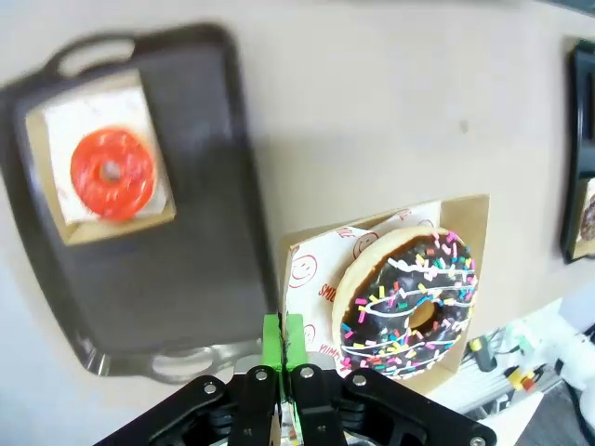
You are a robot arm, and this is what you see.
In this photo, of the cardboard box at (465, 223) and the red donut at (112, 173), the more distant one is the red donut.
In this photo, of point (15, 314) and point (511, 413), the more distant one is point (511, 413).
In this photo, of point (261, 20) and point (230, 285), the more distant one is point (230, 285).
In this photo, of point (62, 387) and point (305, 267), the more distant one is point (62, 387).
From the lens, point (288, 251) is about 14 cm away.
